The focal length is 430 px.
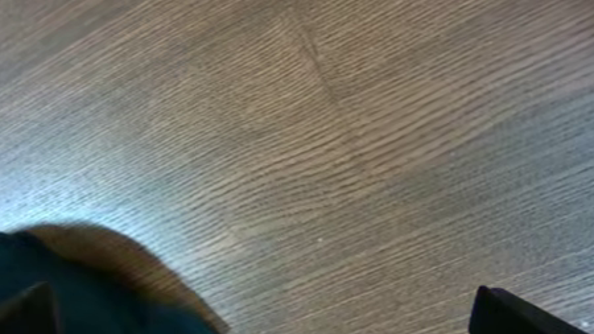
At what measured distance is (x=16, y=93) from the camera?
246 millimetres

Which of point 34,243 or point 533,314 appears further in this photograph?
point 34,243

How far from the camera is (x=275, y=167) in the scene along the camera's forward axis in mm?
219

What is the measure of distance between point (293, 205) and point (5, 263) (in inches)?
5.77

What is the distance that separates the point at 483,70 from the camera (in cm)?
20.4

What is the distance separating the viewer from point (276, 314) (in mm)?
218

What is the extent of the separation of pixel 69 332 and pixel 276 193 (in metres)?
0.118

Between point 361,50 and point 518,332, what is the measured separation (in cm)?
15.8

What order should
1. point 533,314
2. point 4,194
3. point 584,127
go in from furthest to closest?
1. point 4,194
2. point 584,127
3. point 533,314

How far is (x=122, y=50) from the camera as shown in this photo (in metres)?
0.234

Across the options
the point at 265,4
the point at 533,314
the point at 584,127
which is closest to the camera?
the point at 533,314

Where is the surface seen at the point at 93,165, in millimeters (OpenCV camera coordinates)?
(-116, -1, 236)

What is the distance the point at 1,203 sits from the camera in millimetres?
246

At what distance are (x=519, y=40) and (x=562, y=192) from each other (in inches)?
2.84

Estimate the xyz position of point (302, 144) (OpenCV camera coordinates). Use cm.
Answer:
(0.3, -1.2, 21.7)

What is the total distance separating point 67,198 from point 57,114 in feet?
0.163

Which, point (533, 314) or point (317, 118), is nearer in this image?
point (533, 314)

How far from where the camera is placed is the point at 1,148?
0.247 m

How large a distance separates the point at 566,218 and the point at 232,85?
17.0cm

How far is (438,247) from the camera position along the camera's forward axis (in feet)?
0.677

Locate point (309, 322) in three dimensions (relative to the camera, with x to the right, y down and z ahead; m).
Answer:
(0.006, 0.077, 0.216)

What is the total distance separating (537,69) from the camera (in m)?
0.200
